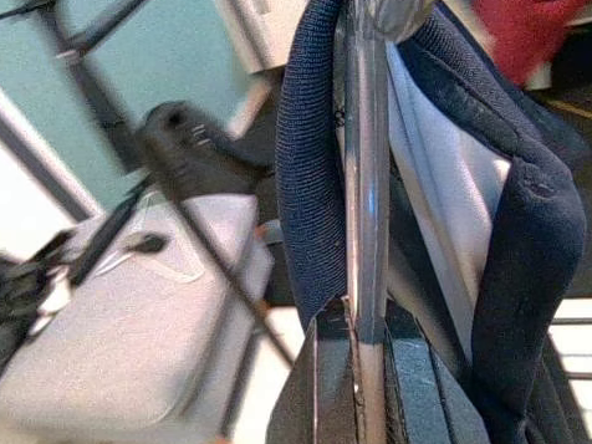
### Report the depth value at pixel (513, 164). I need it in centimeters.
Approx. 11.5 cm.

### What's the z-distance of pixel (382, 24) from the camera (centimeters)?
Approx. 7.4 cm.

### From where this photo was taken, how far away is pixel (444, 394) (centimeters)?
Approx. 7.3 cm.

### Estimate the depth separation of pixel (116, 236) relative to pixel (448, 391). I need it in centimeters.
Approx. 110.5 cm.

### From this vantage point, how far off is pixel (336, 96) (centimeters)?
Approx. 11.0 cm.

